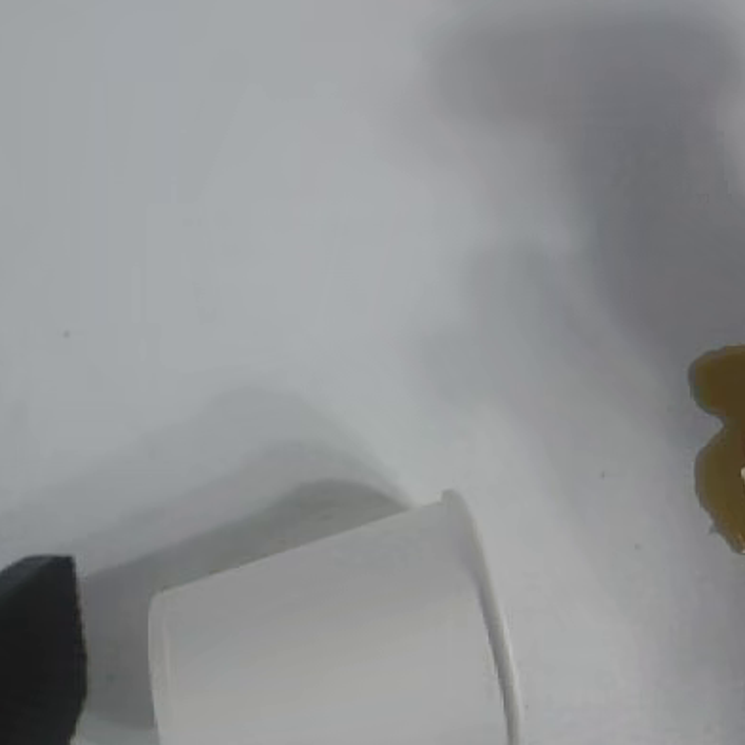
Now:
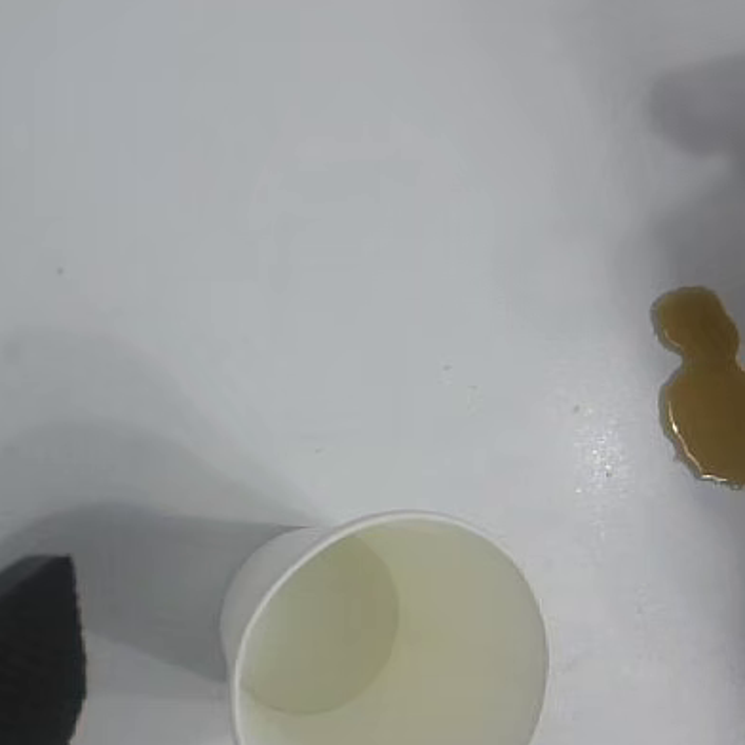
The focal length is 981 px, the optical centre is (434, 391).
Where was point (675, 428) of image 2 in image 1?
[713, 498]
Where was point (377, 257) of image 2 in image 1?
[394, 318]
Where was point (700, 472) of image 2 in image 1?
[739, 545]
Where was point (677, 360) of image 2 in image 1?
[717, 423]
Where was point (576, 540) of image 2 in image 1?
[600, 616]
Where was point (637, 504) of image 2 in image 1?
[668, 579]
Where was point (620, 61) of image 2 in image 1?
[664, 107]
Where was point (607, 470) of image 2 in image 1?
[636, 542]
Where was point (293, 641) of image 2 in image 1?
hidden
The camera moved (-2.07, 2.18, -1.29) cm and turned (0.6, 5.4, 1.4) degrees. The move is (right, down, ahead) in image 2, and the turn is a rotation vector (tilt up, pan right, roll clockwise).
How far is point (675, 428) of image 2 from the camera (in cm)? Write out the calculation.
Same point in image 1: (713, 498)
Lens distortion: small
Corrected for the turn = (713, 498) rotated by (-0.6, -5.4, -1.4) degrees = (618, 500)
Disparity in y = 500 - 428 = 72 px
Pixels from centre = 500 - 391 = 109 px
Depth = (focal length × move down - pixels from centre × move ahead) / disparity = (981 × 2.18 - 109 × (-1.29)) / 72 = (2138.58 - (-140.61)) / 72 = 2279.19 / 72 = 31.7 cm
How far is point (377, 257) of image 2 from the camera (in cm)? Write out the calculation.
Same point in image 1: (394, 318)
Lens distortion: small
Corrected for the turn = (394, 318) rotated by (-0.6, -5.4, -1.4) degrees = (299, 330)
Disparity in x = 299 - 377 = -78 px
Pixels from centre = 299 - 434 = -135 px
Depth = (focal length × move right - pixels from centre × move ahead) / disparity = (981 × (-2.07) - (-135) × (-1.29)) / (-78) = (-2030.67 - 174.15) / (-78) = -2204.82 / (-78) = 28.3 cm
